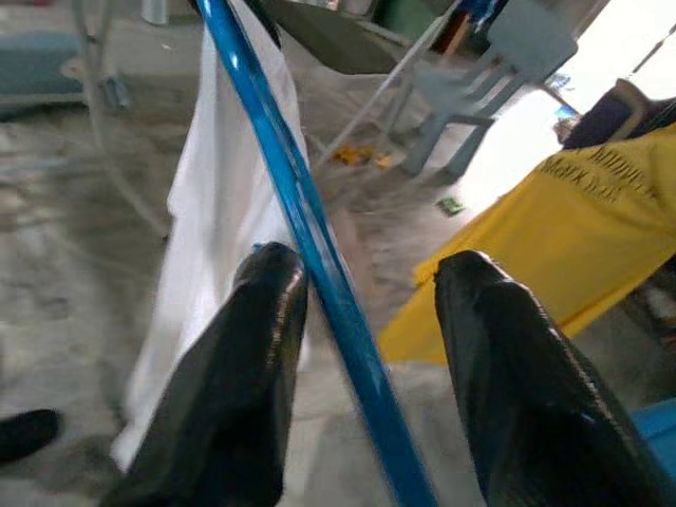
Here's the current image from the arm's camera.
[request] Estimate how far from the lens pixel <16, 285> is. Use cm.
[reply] Depth: 86.2cm.
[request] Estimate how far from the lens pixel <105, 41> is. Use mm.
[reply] I'd estimate 888mm.
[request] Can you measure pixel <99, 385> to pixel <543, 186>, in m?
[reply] The distance is about 0.841m.
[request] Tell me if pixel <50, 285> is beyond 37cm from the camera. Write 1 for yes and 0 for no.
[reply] 1
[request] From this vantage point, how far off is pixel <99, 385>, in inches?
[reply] Around 32.3in.
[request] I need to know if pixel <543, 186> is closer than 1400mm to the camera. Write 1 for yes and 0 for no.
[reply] 1
